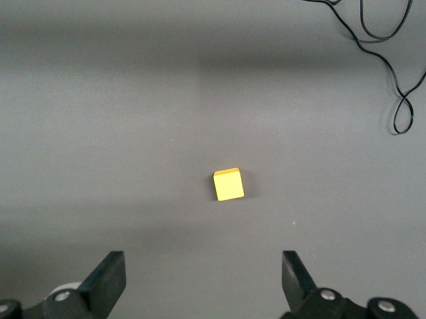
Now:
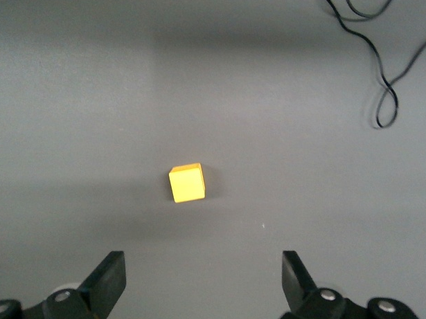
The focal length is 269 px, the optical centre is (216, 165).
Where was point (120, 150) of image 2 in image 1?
[170, 157]
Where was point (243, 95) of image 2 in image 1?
[274, 108]
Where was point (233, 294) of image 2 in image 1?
[268, 286]
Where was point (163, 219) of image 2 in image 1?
[205, 217]
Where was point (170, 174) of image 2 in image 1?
[214, 176]
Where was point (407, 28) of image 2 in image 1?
[418, 46]
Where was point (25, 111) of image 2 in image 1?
[93, 126]
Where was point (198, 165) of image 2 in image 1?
[237, 169]
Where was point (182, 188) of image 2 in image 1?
[224, 188]
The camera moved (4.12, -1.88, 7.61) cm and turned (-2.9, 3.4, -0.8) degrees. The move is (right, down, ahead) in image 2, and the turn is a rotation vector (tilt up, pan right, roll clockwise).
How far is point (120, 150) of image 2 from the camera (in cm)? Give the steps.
Match in image 1: (170, 157)
Lens distortion: small
Without the rotation = (170, 157) rotated by (2.9, -3.4, 0.8) degrees = (153, 142)
Parallax in x = 153 - 120 = 33 px
Pixels from centre = 153 - 216 = -63 px
Depth = (focal length × move right - pixels from centre × move ahead) / parallax = (269 × 4.12 - (-63) × 7.61) / 33 = (1108.28 - (-479.43)) / 33 = 1587.71 / 33 = 48.1 cm
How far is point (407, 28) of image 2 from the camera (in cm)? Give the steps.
Match in image 1: (418, 46)
Lens distortion: small
Without the rotation = (418, 46) rotated by (2.9, -3.4, 0.8) degrees = (400, 37)
Parallax in y = 37 - 28 = 9 px, too small to triangulate
Depth by eye ≈ 45.2 cm
